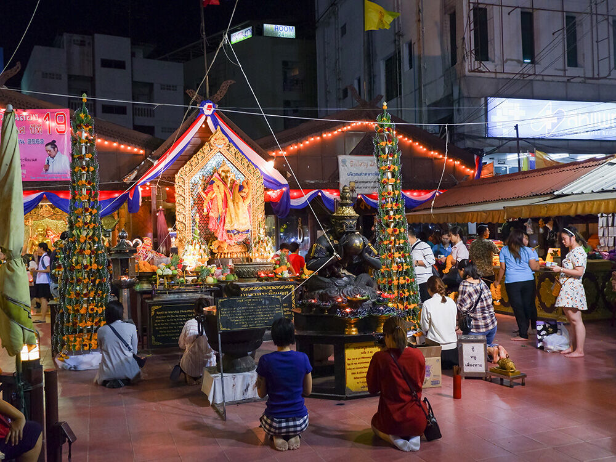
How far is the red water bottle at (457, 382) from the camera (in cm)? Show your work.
Edges: (457, 365), (457, 399)
True size ~ 35.7 cm
Size in the image = 399 - 365 = 34 px
Focal length ~ 560 px
Distance from the camera = focal length * true size / size in the image = 560 * 35.7 / 34 = 588.0 cm
